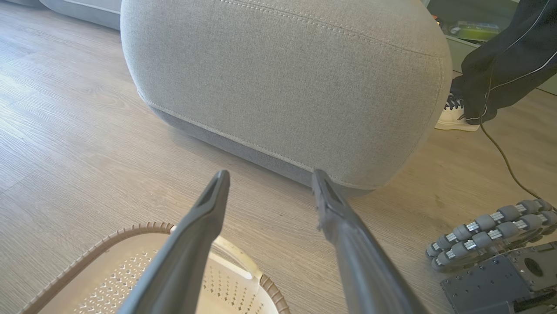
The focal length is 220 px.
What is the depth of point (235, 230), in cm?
41.0
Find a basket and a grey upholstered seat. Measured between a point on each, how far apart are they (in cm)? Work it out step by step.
Basket: pixel (89, 290), depth ≈ 22.3 cm
Grey upholstered seat: pixel (304, 83), depth ≈ 29.8 cm
Offset across the image ≈ 34.9 cm
Depth offset = 29.8 - 22.3 = 7.5 cm
Distance = √(offset across the image² + depth offset²) = √(34.9² + 7.5²) = 35.7 cm
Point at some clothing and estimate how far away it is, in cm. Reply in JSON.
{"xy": [507, 72], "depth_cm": 61.1}
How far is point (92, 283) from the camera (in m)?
0.223
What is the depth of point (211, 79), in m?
0.356
